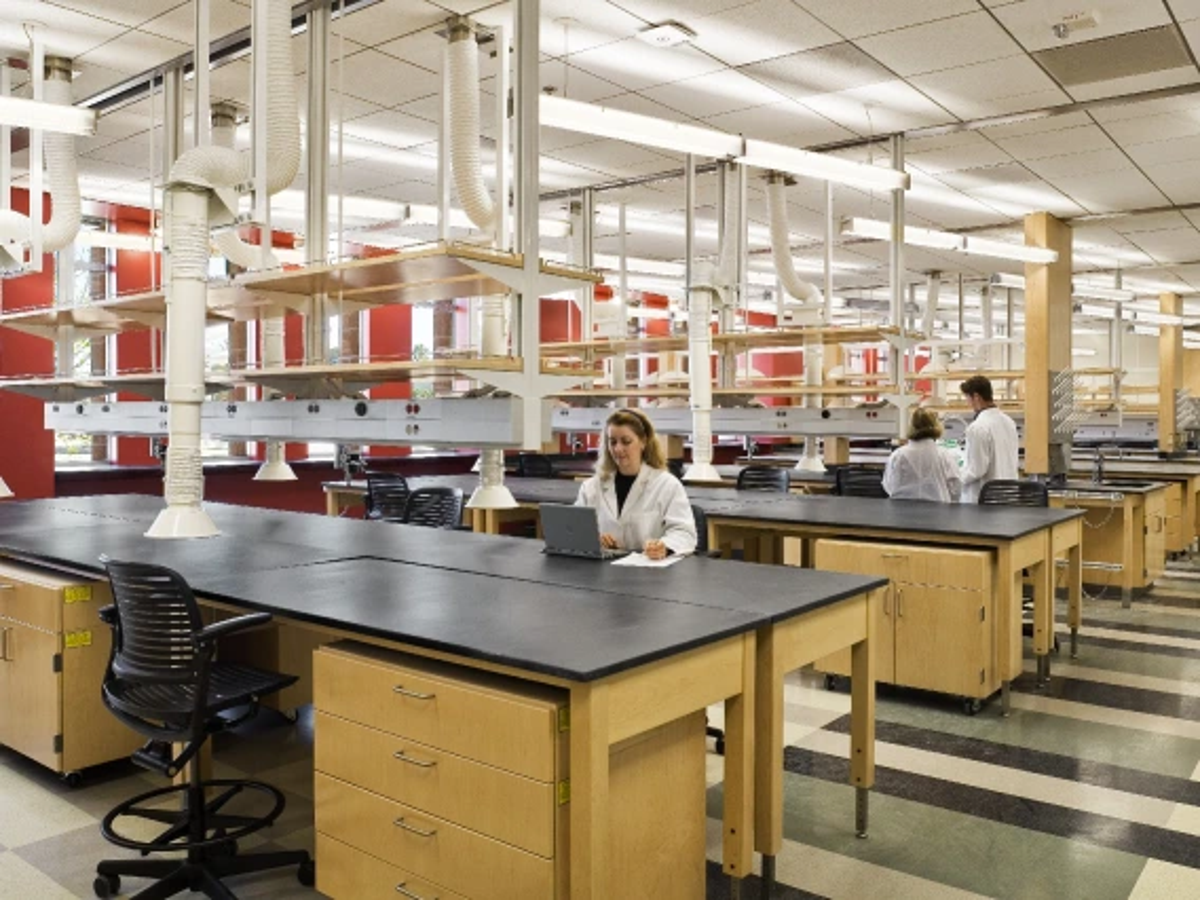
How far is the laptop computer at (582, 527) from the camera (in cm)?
366.2
